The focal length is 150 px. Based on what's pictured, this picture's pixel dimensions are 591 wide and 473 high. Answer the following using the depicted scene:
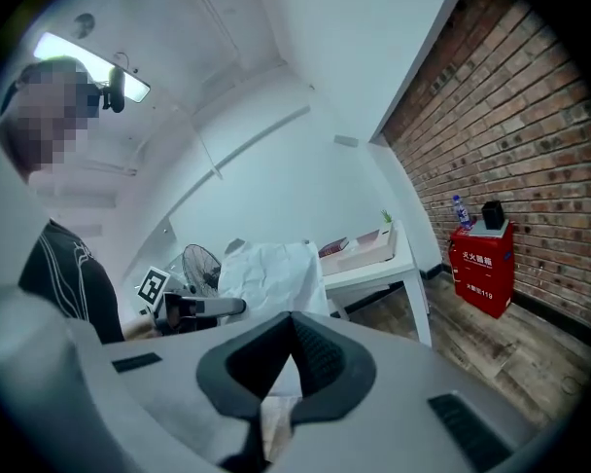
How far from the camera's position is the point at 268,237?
56.83 inches

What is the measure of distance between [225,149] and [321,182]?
110.0 cm

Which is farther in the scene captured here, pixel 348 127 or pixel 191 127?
pixel 191 127

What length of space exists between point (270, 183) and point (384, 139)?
1128 mm

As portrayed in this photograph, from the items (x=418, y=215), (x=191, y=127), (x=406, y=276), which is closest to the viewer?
(x=406, y=276)

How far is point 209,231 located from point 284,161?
3.701 ft

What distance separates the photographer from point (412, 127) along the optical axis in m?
0.681

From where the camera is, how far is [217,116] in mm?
1359

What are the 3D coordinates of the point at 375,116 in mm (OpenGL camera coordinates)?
(566, 843, -785)

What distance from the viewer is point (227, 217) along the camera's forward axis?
4.883 feet

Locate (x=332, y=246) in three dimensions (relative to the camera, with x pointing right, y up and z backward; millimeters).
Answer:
(259, -71, -997)

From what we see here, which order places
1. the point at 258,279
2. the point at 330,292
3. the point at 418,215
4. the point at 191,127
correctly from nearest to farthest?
1. the point at 258,279
2. the point at 330,292
3. the point at 418,215
4. the point at 191,127

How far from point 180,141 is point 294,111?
155.6cm

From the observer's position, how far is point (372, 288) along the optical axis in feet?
1.711

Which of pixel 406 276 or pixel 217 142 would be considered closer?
pixel 406 276

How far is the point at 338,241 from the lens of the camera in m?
1.054

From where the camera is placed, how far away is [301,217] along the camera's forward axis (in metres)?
1.372

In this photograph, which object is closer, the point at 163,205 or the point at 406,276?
the point at 406,276

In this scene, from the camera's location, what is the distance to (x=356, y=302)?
4.665 feet

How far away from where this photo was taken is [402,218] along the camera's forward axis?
1.100m

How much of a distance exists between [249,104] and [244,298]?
197.1cm

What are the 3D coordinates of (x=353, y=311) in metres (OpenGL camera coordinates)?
(0.616, -0.804, -1.414)

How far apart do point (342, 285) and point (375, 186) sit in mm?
1127
